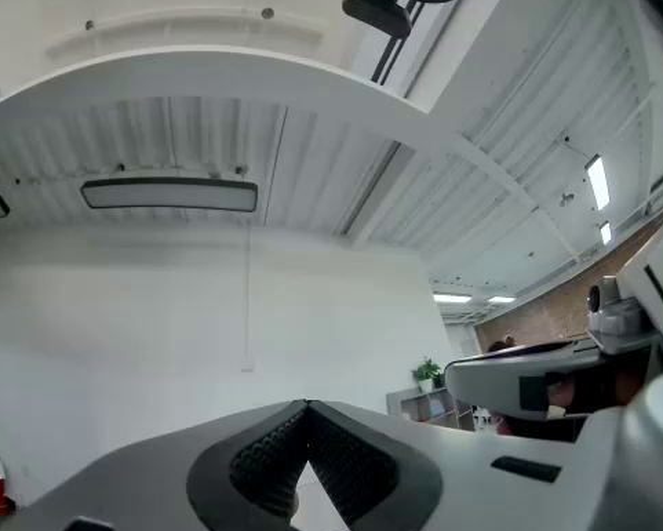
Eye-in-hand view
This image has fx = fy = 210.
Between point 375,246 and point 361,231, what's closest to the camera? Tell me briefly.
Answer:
Depth-wise, of point 375,246 and point 361,231, the nearer is point 361,231.
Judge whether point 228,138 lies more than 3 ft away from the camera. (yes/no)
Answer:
yes
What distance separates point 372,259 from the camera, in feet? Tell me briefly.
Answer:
Point 372,259 sits 7.3 ft from the camera.
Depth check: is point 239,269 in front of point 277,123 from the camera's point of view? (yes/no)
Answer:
no
